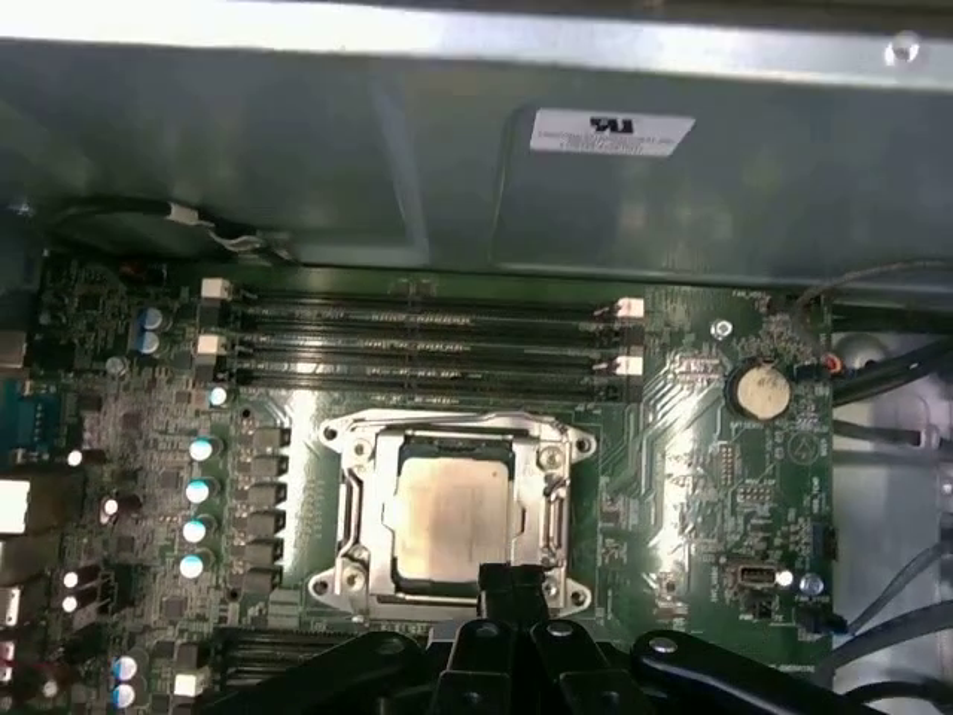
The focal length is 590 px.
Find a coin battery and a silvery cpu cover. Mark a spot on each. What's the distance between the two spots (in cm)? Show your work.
Coin battery: pixel (760, 391), depth ≈ 21.8 cm
Silvery cpu cover: pixel (448, 432), depth ≈ 21.5 cm
Offset across the image ≈ 11.6 cm
Depth offset = 21.8 − 21.5 = 0.3 cm
Total distance = √(offset across the image² + depth offset²) = √(11.6² + 0.3²) = 11.6 cm
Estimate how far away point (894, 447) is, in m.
0.24
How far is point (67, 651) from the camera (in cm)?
19.5
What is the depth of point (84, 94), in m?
0.12
